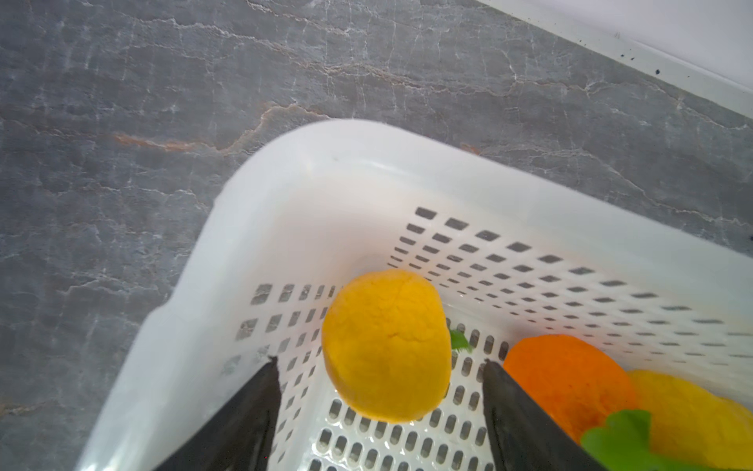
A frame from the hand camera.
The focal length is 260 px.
Which vertical direction in the image takes the gripper toward the perforated white plastic basket at (354, 197), down or up?
Answer:
up
Does a 0.05 meters forward stroke of the gripper leave the fingertips short of the perforated white plastic basket at (354, 197)?
Answer:
no
